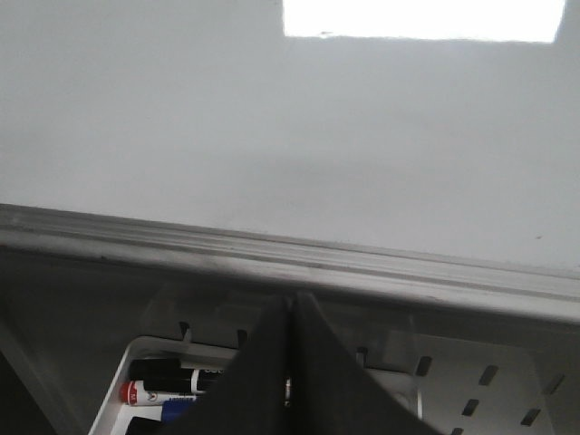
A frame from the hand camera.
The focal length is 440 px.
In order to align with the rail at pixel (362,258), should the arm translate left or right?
Right

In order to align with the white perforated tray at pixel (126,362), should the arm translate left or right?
Left

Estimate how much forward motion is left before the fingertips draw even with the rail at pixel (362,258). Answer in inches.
3.1 inches

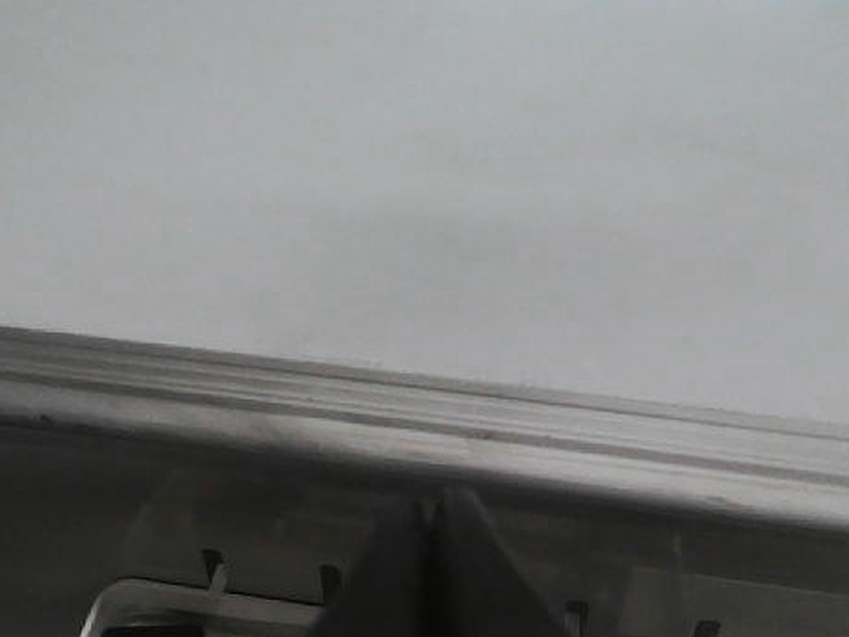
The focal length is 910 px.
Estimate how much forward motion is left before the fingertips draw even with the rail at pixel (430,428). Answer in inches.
3.3 inches

